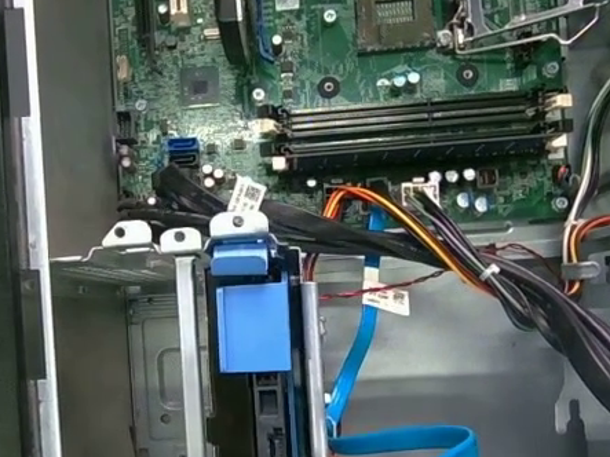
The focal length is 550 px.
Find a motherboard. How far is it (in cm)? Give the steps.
Pixel: (303, 84)
Endpoints: (117, 98), (569, 98)
Size in pixels = 569 − 117 = 452 px
Physical size ≈ 23.8 cm
Distance = focal length × physical size ÷ size in pixels = 550 × 23.8 ÷ 452 = 29.0 cm
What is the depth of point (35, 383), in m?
0.157
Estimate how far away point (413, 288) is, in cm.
31.5
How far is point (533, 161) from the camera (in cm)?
29.1
